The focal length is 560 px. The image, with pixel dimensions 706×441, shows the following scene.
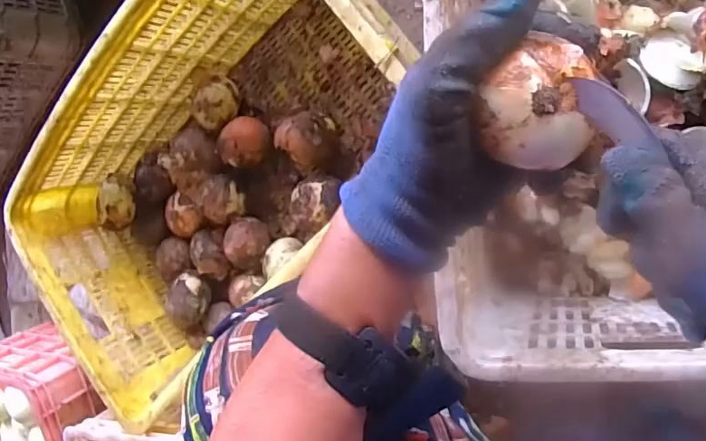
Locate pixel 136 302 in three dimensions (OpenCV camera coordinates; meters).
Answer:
(-0.316, 0.106, 0.752)

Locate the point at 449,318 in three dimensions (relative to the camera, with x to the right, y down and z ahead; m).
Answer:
(0.075, 0.076, 0.428)

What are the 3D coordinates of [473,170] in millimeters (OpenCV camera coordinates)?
(56, -23, 256)

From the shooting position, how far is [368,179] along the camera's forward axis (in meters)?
0.265

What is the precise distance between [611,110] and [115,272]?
74.3 cm

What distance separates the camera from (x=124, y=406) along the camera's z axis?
0.642 metres

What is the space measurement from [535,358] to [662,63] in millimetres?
279

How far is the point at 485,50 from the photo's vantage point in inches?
8.81

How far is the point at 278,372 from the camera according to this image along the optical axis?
0.268 metres

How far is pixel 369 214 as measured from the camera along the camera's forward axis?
262mm

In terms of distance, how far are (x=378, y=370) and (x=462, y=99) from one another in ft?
0.439

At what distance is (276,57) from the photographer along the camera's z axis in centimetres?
77.0

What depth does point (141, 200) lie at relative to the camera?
80.0cm

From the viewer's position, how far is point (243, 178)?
30.94 inches

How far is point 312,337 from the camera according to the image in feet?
0.887
